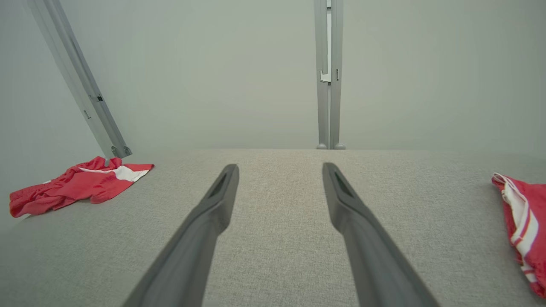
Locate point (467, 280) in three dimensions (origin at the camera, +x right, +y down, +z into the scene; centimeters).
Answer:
(19.9, 13.2, 20.3)

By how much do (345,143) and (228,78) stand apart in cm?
48.5

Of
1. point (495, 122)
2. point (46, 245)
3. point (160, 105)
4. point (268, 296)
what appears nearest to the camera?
point (268, 296)

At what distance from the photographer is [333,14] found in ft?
1.961

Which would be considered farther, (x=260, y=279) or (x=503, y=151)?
(x=503, y=151)

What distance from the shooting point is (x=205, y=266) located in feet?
0.222

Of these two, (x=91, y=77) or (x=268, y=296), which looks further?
(x=91, y=77)

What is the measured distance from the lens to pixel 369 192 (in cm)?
33.2

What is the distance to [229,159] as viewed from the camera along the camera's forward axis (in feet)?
1.639

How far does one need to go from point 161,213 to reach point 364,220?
0.362 m

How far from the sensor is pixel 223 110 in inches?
32.55

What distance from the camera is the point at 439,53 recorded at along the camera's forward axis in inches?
22.25

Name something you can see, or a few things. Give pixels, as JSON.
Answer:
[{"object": "folded red garment", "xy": [522, 226]}]

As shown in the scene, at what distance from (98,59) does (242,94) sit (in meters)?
0.641

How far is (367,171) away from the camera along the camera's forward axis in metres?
0.385

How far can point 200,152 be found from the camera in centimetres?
55.8

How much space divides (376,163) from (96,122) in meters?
1.093

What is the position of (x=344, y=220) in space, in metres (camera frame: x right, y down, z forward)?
(0.027, 0.026, 0.080)
